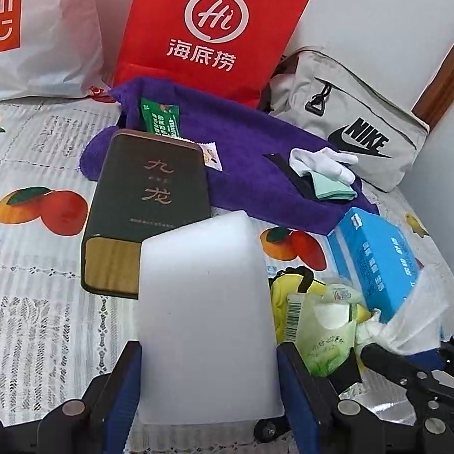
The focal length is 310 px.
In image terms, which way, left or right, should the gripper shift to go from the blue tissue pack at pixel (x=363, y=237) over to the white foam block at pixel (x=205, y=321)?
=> left
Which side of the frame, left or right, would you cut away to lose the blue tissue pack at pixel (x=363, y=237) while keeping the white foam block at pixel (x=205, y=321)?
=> right
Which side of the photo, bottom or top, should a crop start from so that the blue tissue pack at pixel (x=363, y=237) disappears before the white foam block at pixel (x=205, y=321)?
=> top
